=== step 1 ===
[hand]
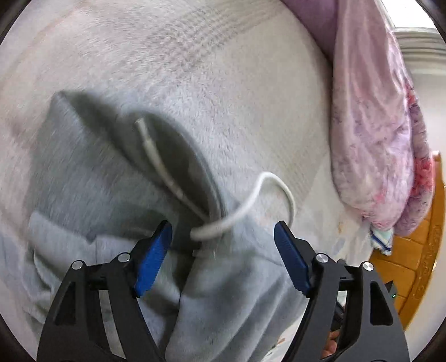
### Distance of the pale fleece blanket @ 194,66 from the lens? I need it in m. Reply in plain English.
Along the camera's viewing axis, the pale fleece blanket @ 194,66 is 0.112 m out.

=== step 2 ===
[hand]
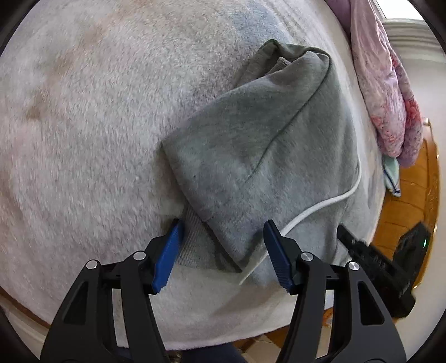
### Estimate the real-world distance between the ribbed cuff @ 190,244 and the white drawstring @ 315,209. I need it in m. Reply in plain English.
Measured in 3D, the distance from the ribbed cuff @ 190,244 to the white drawstring @ 315,209 is 0.111 m.

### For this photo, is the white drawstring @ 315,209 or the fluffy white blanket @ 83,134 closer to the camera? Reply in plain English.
Looking at the white drawstring @ 315,209 and the fluffy white blanket @ 83,134, what sits nearer the lens is the fluffy white blanket.

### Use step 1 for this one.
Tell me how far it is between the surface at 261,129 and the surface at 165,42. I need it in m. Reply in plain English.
In the real scene, the surface at 261,129 and the surface at 165,42 are separated by 0.116 m, point to point.

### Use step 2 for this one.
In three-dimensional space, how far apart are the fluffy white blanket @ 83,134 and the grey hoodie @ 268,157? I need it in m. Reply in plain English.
Straight-line distance, the fluffy white blanket @ 83,134 to the grey hoodie @ 268,157: 0.129 m.

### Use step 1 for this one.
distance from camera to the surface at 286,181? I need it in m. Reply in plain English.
The estimated depth of the surface at 286,181 from the camera is 0.192 m.

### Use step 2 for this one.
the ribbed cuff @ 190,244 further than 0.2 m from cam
No

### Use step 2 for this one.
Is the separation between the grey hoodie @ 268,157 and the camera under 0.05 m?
No

